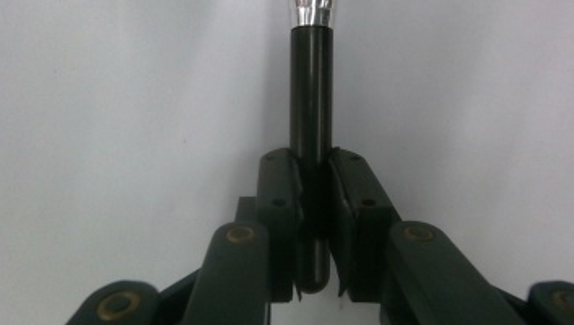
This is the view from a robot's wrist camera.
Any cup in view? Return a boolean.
false
